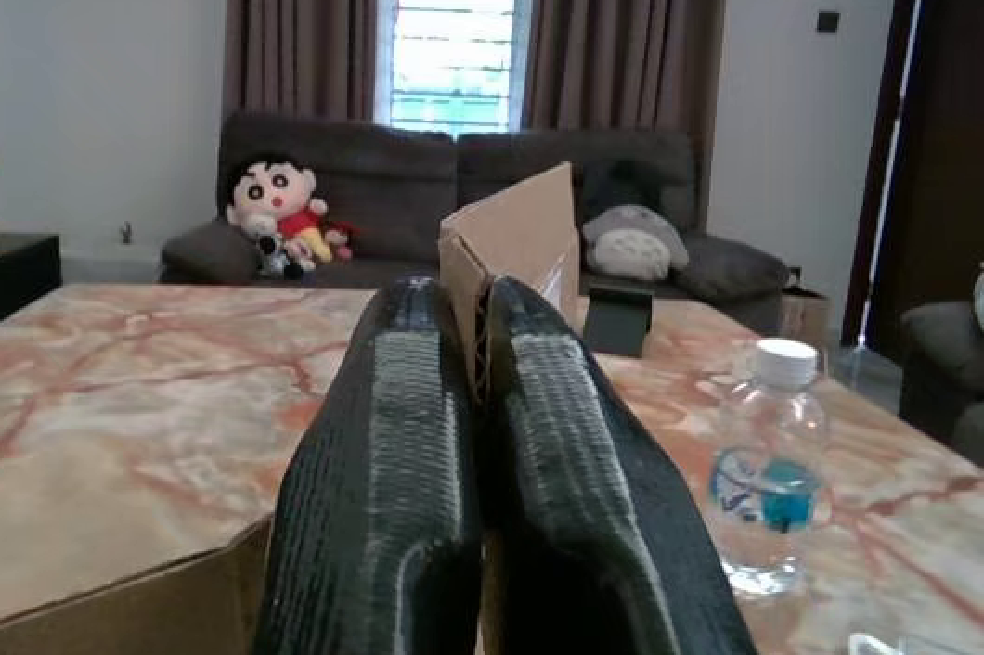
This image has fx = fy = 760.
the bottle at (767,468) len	0.143 m
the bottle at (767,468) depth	0.398 m
